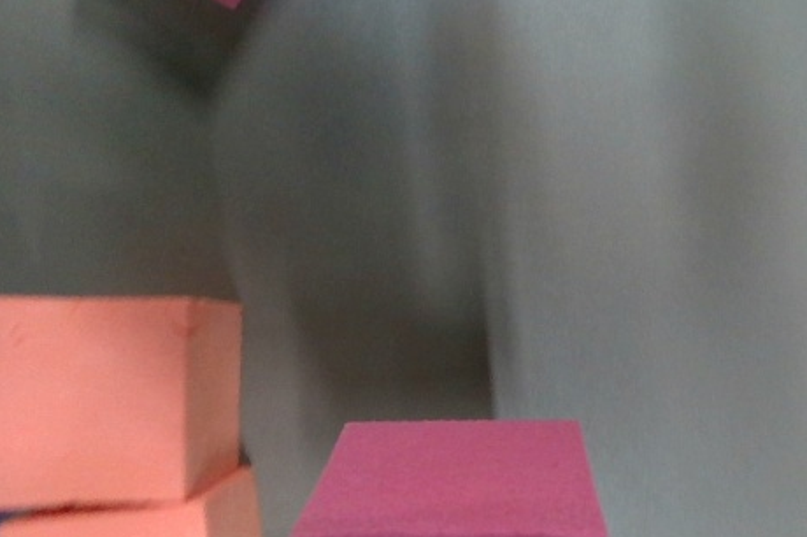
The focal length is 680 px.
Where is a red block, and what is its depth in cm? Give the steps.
Position in the image: (109, 397)
Opposite edges: (105, 504), (107, 298)
Apparent span = √((107 − 105)² + (504 − 298)²) = 206 px
True span ≈ 6.0 cm
Depth = focal length × true span ÷ apparent span = 680 × 6.0 ÷ 206 = 19.8 cm
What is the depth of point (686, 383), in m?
0.277
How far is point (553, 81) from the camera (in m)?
0.274
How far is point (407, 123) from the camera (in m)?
0.268
